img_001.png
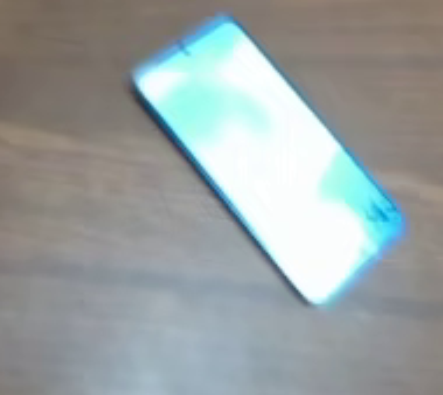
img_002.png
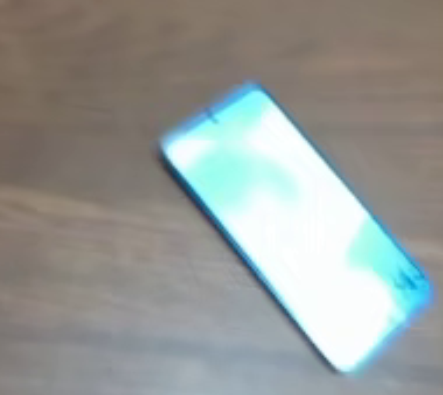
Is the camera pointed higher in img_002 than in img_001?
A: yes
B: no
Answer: A
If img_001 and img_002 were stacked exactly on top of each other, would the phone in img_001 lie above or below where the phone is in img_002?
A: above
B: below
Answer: A
